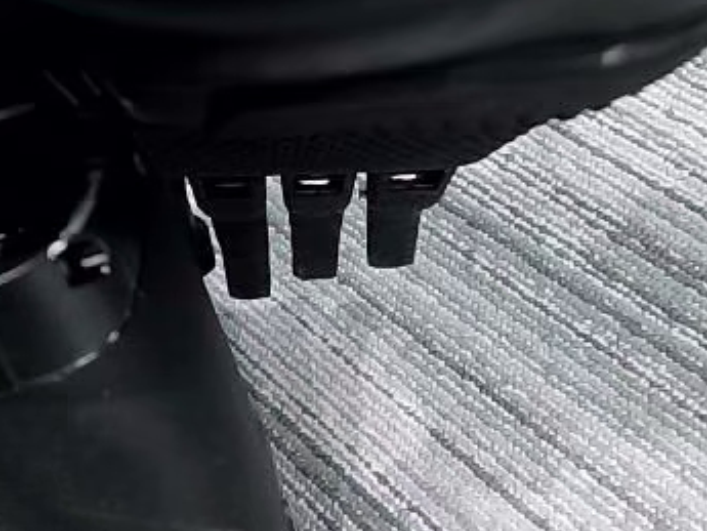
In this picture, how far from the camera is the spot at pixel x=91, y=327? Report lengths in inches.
About 2.3 in.
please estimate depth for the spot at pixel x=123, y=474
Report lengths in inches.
About 2.7 in.
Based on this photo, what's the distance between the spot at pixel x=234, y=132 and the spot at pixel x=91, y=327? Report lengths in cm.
About 2.5 cm.
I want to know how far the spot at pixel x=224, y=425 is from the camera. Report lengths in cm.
About 7.6 cm.
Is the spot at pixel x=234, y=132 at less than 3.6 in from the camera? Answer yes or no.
Yes.
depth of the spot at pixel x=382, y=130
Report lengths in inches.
About 2.6 in.
